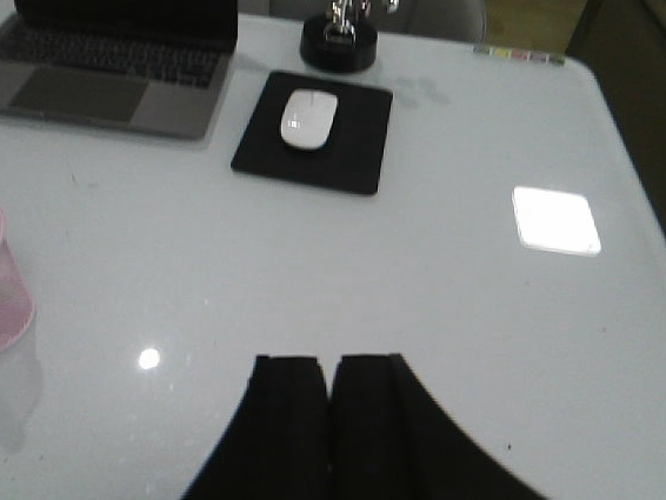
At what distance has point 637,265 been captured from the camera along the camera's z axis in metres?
0.602

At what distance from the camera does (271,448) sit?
0.283ft

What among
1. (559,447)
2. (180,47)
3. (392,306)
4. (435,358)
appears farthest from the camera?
(180,47)

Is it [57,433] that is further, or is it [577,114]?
[577,114]

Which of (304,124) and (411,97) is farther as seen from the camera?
(411,97)

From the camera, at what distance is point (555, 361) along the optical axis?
51.1 cm

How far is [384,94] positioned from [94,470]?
561 millimetres

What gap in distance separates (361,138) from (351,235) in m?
0.164

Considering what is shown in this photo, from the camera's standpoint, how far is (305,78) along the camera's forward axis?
0.773 meters

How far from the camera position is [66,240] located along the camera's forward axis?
0.542 m

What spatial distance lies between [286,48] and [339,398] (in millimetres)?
782

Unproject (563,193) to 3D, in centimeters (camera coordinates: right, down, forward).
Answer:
(26.2, -6.4, 66.9)

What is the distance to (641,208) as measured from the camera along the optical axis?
665 mm

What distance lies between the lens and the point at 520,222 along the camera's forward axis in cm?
62.8

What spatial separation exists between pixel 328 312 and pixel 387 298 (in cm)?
5.8

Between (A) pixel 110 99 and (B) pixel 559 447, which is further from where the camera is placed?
(A) pixel 110 99

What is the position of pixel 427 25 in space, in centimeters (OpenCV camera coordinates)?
(15.6, -37.1, 96.1)

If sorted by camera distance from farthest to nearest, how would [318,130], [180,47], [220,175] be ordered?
[180,47] → [318,130] → [220,175]

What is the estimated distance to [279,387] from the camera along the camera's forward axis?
0.103 metres

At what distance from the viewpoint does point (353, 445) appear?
0.299ft

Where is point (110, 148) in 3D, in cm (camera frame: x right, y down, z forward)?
(-24.7, -11.2, 63.7)

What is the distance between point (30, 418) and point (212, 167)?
313 millimetres
